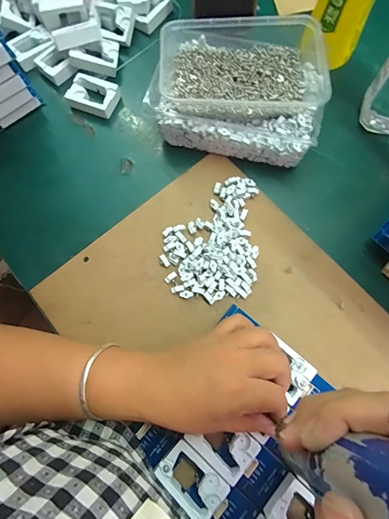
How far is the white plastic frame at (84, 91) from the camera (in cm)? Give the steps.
Edges: (67, 89), (116, 106)
Real size ~ 6.5 cm
Size in pixels = sqrt((116 - 67)**2 + (106 - 89)**2) = 52 px
Focal length ~ 310 px
Distance = focal length * real size / size in pixels = 310 * 6.5 / 52 = 38.8 cm
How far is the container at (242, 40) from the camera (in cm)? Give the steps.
Edges: (159, 73), (328, 65)
Real size ~ 18.0 cm
Size in pixels = sqrt((328 - 159)**2 + (73 - 65)**2) = 169 px
Distance = focal length * real size / size in pixels = 310 * 18.0 / 169 = 33.0 cm
